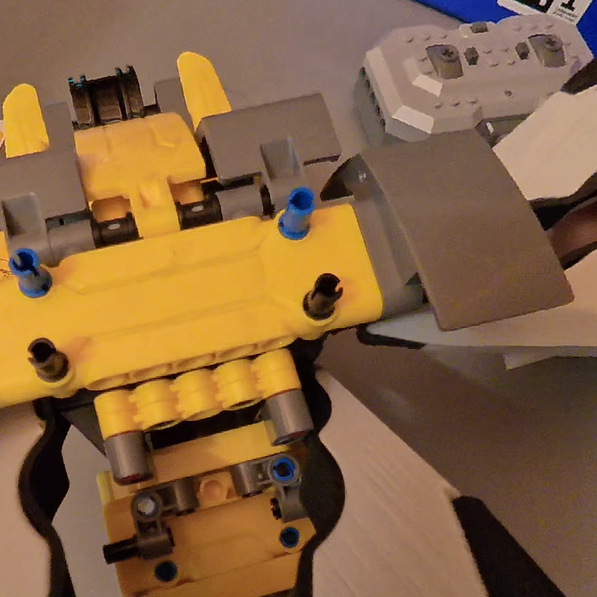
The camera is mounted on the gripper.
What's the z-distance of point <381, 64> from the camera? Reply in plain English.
Relative to the camera, point <381, 64> sits at a depth of 29.0 centimeters.

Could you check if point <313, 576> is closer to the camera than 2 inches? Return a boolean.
False

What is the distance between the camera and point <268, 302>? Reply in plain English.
From the viewpoint of this photo, point <268, 302> is 10.6 centimeters away.

